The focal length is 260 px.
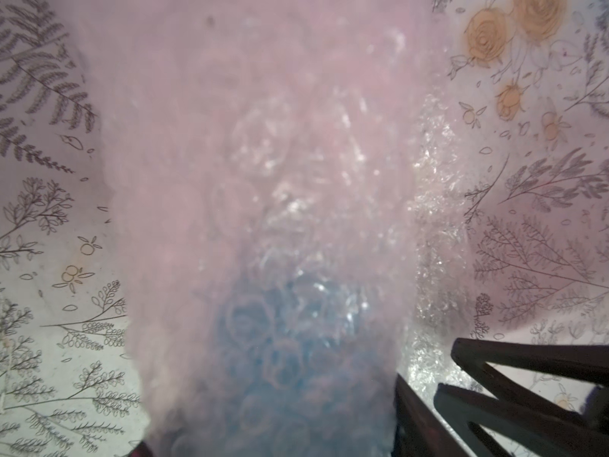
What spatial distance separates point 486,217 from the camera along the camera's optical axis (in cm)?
16.8

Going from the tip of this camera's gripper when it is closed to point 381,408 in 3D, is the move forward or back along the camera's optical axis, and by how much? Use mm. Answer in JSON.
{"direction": "back", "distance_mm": 18}

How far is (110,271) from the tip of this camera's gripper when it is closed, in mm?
111

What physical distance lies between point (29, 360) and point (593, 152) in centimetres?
36.1

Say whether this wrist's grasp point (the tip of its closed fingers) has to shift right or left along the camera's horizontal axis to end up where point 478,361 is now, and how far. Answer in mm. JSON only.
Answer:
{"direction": "right", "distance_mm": 98}

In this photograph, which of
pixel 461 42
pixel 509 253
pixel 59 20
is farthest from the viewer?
pixel 509 253

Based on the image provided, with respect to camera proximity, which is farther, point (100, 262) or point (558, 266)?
point (558, 266)

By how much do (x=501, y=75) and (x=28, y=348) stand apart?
0.984 ft

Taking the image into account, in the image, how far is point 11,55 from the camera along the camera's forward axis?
0.113m

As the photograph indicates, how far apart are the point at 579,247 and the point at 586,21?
0.449 ft

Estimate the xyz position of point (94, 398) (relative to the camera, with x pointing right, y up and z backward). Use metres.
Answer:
(-0.115, -0.087, -0.137)

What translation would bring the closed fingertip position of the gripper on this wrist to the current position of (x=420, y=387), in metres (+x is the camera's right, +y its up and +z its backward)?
(0.080, -0.050, -0.079)

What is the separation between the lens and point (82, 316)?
0.131 m

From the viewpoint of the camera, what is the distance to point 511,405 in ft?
0.400

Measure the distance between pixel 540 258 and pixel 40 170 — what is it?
0.985 ft

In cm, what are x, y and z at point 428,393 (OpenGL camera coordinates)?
(8.6, -10.7, -17.5)

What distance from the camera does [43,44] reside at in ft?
0.378

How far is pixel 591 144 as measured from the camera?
6.93 inches

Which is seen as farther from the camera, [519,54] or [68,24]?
[519,54]

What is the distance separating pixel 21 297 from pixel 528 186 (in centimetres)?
29.9

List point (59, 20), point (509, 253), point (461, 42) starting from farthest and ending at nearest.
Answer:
point (509, 253)
point (461, 42)
point (59, 20)

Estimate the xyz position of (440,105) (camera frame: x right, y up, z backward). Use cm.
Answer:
(8.0, 6.8, -15.3)

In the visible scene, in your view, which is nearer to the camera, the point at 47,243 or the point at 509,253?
the point at 47,243

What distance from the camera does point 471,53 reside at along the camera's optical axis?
6.00 inches

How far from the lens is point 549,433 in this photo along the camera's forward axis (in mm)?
108

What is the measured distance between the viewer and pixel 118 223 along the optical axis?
129 mm

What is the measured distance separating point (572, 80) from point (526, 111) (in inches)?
1.48
